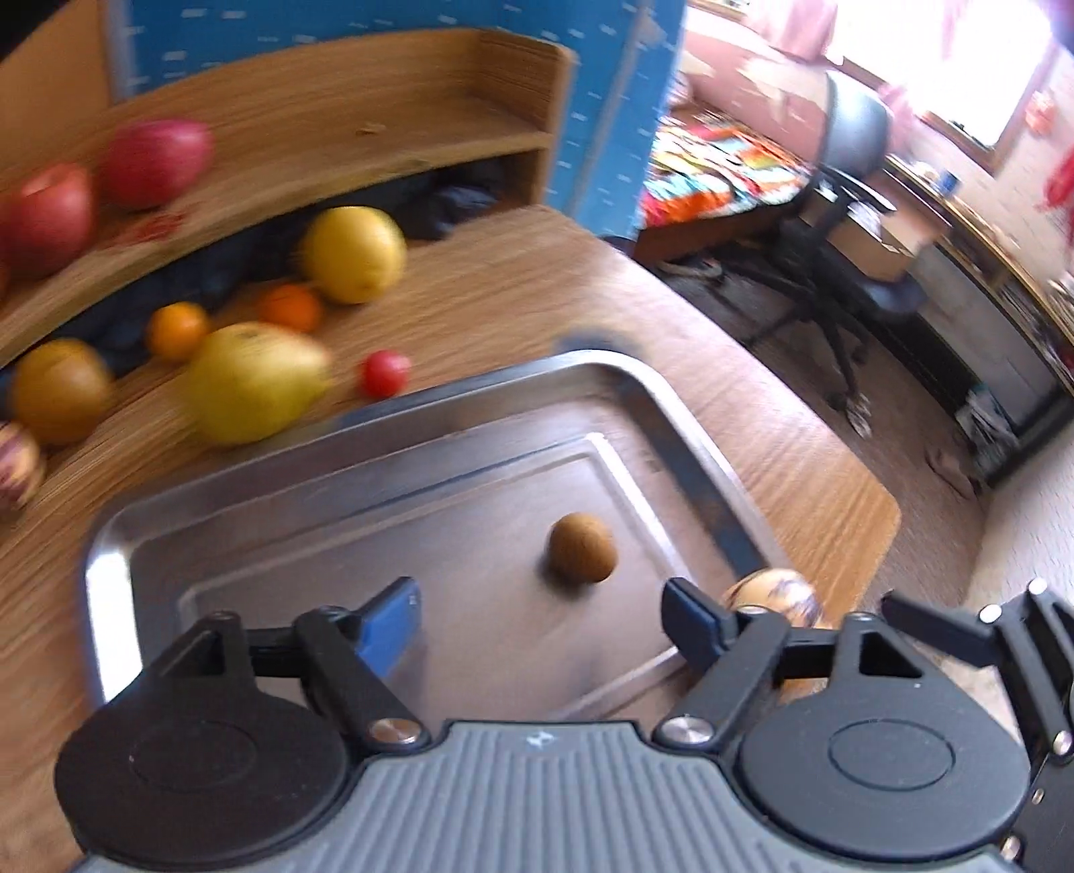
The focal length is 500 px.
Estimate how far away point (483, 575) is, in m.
0.199
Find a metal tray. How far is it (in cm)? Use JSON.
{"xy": [445, 486], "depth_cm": 21.7}
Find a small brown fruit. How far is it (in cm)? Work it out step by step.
Location: (583, 553)
Opposite edges: (582, 513), (582, 582)
Size in the image = 582 − 513 = 69 px
Actual size ≈ 2.9 cm
Depth = focal length × actual size ÷ size in the image = 500 × 2.9 ÷ 69 = 21.0 cm
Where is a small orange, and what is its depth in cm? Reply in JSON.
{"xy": [293, 307], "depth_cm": 23.5}
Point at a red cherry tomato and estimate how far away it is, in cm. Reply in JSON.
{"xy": [386, 371], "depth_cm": 22.9}
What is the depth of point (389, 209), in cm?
30.0
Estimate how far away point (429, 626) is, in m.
0.184
